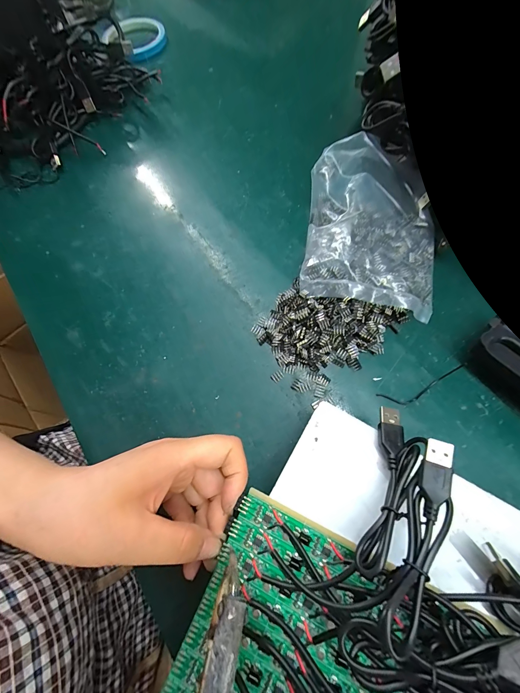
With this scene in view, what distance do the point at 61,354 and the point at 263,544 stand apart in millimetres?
225

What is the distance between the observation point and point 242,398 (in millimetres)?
234

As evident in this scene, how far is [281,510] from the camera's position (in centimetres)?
17.3

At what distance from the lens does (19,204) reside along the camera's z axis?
0.313 m

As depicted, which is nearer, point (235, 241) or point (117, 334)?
point (117, 334)

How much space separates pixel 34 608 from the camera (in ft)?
0.463

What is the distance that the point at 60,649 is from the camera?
14.1 cm

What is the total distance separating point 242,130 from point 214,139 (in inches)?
1.38

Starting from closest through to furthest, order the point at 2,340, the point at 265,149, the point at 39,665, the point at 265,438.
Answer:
the point at 39,665 < the point at 265,438 < the point at 265,149 < the point at 2,340

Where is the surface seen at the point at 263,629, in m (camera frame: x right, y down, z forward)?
(0.002, 0.154, 0.153)

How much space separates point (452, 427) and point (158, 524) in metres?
0.216

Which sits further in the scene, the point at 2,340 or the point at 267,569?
the point at 2,340

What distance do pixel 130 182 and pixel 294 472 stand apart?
0.344m

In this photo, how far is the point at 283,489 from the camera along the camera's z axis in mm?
179

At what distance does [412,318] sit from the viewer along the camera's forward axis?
0.812ft

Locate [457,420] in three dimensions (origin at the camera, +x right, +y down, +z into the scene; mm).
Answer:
(153, 58, 219)

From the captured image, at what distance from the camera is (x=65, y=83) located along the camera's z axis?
32.0cm

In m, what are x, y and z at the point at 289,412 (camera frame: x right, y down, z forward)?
(0.024, 0.054, 0.228)

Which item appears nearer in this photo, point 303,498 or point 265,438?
point 303,498

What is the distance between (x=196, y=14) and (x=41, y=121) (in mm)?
349

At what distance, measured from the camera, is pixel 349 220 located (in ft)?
0.871

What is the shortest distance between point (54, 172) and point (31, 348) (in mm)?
557

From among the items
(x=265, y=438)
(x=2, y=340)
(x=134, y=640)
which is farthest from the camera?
(x=2, y=340)
